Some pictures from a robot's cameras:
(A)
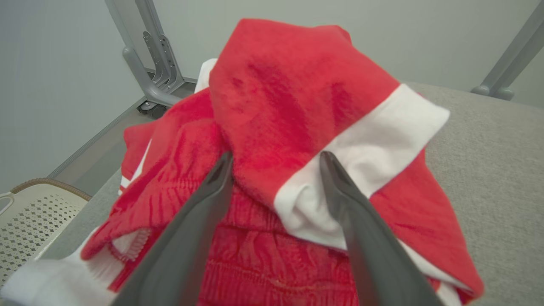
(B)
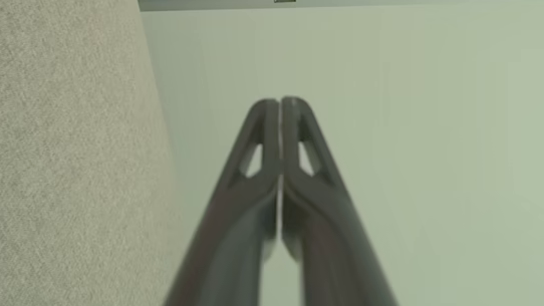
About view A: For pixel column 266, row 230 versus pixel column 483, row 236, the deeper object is pixel column 483, row 236.
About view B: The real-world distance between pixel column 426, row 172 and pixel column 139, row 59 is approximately 62.3 centimetres.
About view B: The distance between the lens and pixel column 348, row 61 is 76.2 centimetres.
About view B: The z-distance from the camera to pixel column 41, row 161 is 25.7 centimetres.
